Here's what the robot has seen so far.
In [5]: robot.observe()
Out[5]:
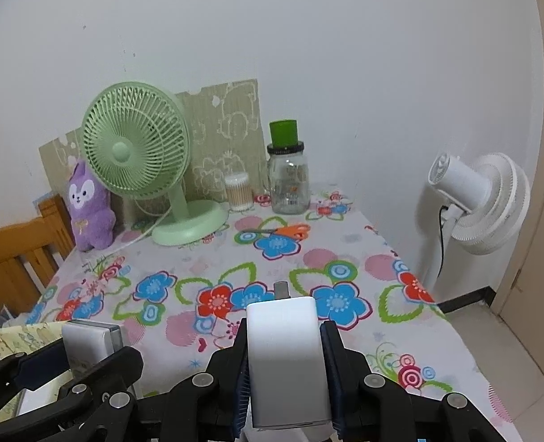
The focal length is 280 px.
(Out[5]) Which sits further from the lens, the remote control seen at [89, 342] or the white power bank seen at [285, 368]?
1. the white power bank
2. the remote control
2
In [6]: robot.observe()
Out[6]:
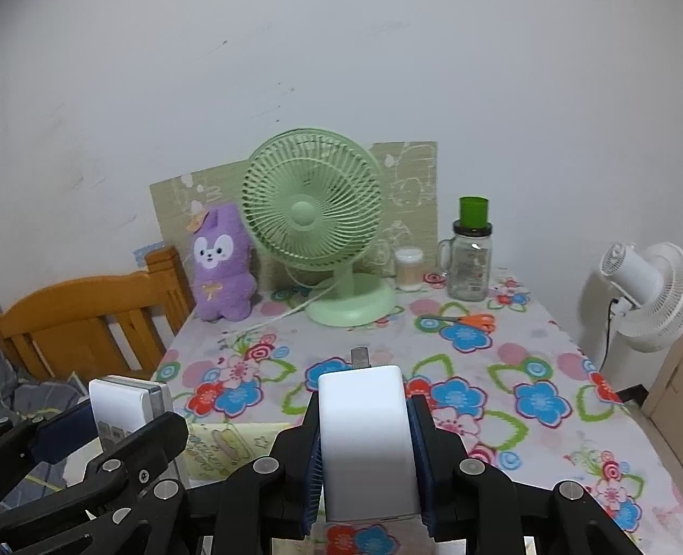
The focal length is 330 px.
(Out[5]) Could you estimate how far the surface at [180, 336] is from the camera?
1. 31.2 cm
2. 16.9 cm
1
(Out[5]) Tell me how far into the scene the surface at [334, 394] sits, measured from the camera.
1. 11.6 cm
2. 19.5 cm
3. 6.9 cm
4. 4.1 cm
3
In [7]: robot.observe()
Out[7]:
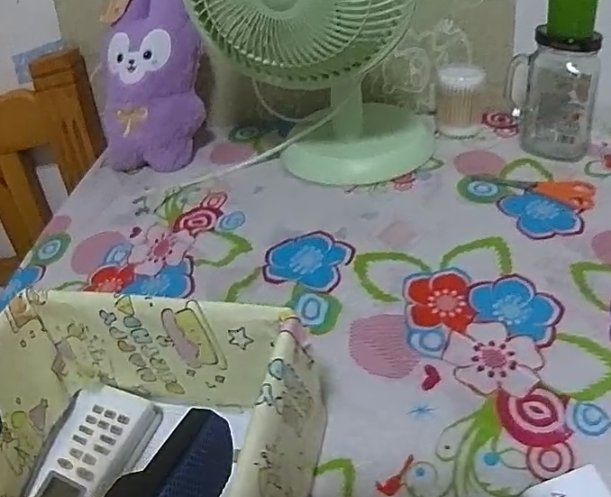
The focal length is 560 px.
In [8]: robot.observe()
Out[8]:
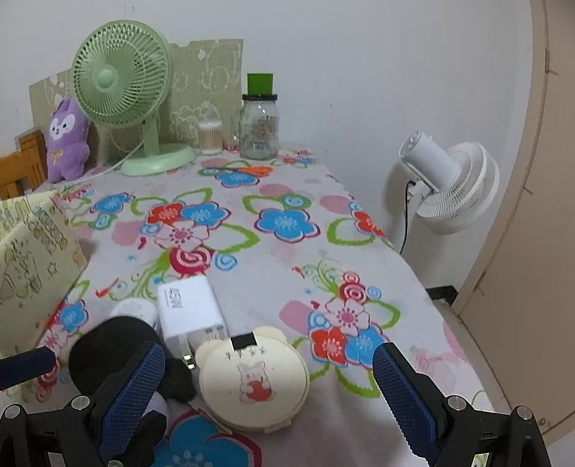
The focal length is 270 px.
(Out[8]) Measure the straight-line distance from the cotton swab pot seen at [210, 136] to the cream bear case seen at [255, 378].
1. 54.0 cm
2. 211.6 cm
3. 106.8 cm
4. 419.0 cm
1
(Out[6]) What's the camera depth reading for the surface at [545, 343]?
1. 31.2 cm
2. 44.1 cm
2
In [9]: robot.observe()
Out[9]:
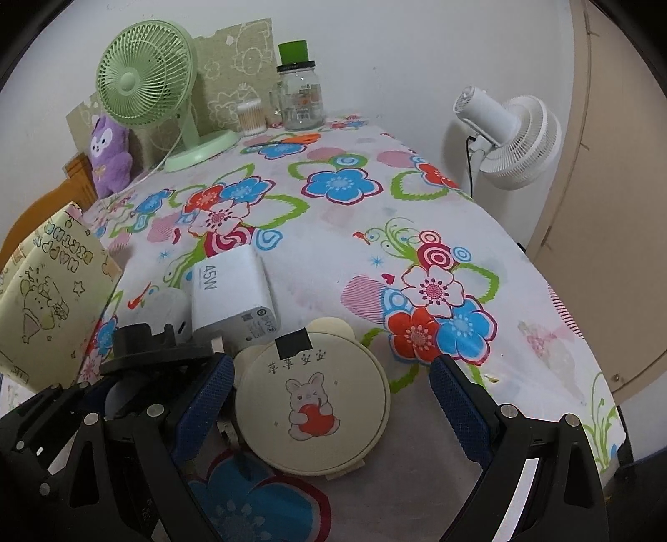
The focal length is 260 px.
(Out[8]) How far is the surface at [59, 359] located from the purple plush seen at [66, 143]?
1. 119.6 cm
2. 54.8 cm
2
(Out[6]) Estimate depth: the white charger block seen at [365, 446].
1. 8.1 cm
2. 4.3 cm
1
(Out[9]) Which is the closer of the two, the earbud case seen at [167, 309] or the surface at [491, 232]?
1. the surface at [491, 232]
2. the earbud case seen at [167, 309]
2
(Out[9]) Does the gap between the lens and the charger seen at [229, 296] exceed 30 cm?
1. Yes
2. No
2
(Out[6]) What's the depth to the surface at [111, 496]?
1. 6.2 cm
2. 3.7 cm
1
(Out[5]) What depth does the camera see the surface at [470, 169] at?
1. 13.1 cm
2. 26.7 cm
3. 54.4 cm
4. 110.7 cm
3
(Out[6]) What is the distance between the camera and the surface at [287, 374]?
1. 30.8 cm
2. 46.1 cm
2
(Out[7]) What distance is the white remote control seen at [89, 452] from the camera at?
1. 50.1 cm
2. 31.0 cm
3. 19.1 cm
2
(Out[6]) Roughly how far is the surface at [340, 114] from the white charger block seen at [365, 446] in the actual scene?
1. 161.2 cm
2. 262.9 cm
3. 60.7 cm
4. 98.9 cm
3
